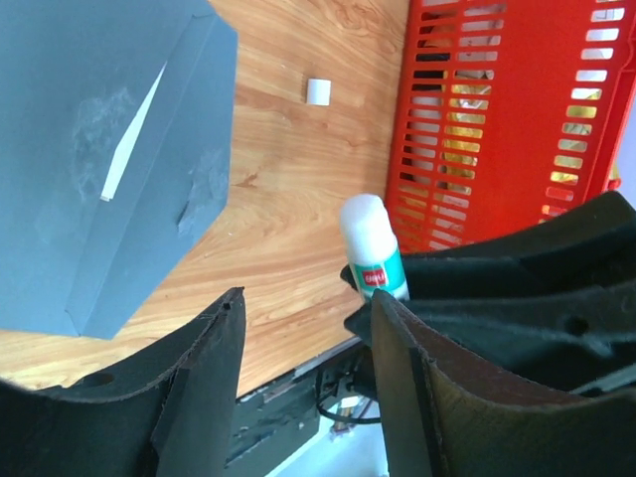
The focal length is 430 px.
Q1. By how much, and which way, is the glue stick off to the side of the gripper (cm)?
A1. My estimate is 2.4 cm to the right.

